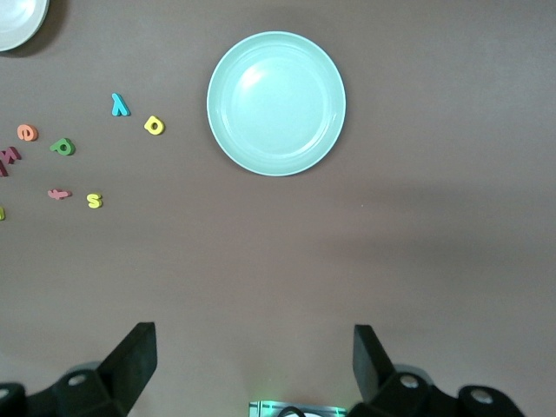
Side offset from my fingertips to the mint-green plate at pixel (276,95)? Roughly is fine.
Right: 0.01 m.

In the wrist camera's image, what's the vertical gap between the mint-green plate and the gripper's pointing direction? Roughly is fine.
Up: 0.19 m.

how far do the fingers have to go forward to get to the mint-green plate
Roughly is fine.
0.35 m.

